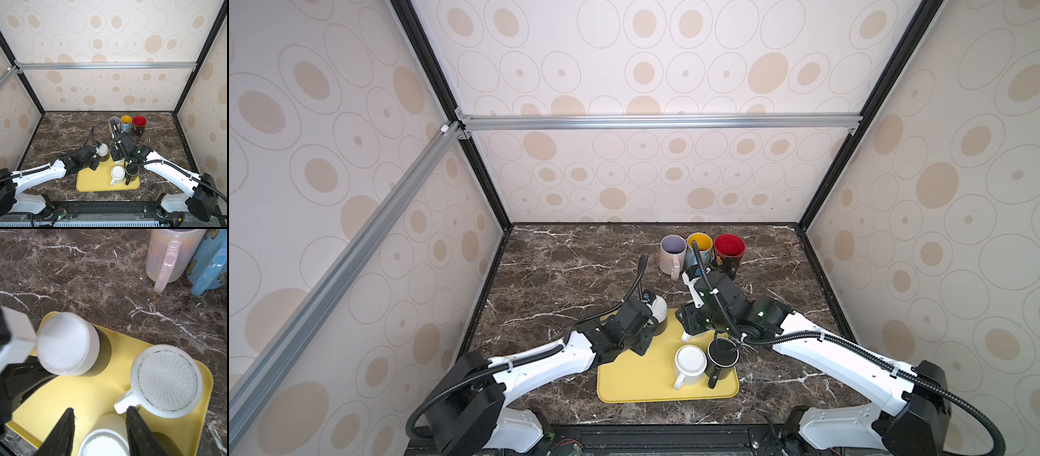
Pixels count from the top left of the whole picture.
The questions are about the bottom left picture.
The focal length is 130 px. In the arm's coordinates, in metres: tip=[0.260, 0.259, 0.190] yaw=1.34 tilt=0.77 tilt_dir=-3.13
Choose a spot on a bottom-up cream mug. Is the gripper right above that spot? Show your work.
Bottom-up cream mug: pixel (104, 441)
Where the gripper would land: (118, 391)
Gap right in the picture ≈ -0.016 m
Gap up in the picture ≈ -0.054 m
Picture right, in the arm's axes = (cos(yaw), sin(yaw)) = (cos(1.34), sin(1.34)) = (0.229, 0.973)
Picture up, in the arm's axes = (-sin(yaw), cos(yaw)) = (-0.973, 0.229)
Move = gap right · picture right + gap up · picture up = -0.016 · (0.229, 0.973) + (-0.054) · (-0.973, 0.229) = (0.049, -0.028) m
Target = tip + move = (0.260, 0.259) + (0.049, -0.028) = (0.309, 0.231) m
Distance to move = √(0.049² + (-0.028)²) = 0.056 m
Lined up (within 0.02 m)? 0.056 ≥ 0.02, so no
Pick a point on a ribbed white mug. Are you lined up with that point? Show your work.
Ribbed white mug: pixel (166, 382)
Where the gripper would land: (118, 391)
Gap right in the picture ≈ 0.072 m
Gap up in the picture ≈ 0.019 m
Picture right, in the arm's axes = (cos(yaw), sin(yaw)) = (cos(1.34), sin(1.34)) = (0.229, 0.973)
Picture up, in the arm's axes = (-sin(yaw), cos(yaw)) = (-0.973, 0.229)
Move = gap right · picture right + gap up · picture up = 0.072 · (0.229, 0.973) + 0.019 · (-0.973, 0.229) = (-0.002, 0.074) m
Target = tip + move = (0.260, 0.259) + (-0.002, 0.074) = (0.258, 0.333) m
Distance to move = √((-0.002)² + 0.074²) = 0.074 m
Lined up (within 0.02 m)? 0.074 ≥ 0.02, so no
